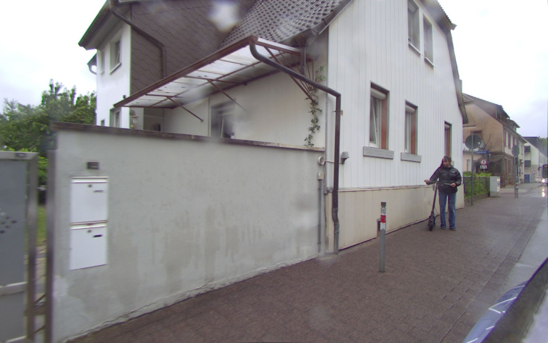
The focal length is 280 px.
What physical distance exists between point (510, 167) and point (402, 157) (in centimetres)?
3624

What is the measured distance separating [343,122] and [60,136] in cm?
2062

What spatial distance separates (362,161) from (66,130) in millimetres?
20616

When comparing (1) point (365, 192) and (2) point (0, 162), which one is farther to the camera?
(1) point (365, 192)

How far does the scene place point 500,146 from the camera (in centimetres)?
3112

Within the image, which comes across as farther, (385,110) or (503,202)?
(503,202)

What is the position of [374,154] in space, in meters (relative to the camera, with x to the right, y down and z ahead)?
(2.10, -0.26, 5.70)

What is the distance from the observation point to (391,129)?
6281mm

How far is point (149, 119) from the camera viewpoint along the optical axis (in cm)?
1003

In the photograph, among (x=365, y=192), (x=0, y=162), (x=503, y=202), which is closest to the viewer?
(x=0, y=162)

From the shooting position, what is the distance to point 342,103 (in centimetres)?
492

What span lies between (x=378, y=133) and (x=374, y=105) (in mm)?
629

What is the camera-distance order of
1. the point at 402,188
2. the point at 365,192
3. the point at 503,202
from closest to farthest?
the point at 365,192, the point at 402,188, the point at 503,202

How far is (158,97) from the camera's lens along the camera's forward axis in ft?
23.2

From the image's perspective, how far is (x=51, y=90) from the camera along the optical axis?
20.0 meters

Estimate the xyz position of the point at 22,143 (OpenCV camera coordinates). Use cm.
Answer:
(-1572, -151, 1799)

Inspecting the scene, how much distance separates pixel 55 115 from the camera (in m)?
19.2

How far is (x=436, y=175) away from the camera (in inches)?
276

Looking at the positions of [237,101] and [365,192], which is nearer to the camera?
[365,192]

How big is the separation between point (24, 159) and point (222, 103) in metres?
4.60

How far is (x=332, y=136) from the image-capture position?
186 inches

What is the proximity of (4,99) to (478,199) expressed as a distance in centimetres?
3501

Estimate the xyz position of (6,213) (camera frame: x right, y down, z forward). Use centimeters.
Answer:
(-215, 36, 230)
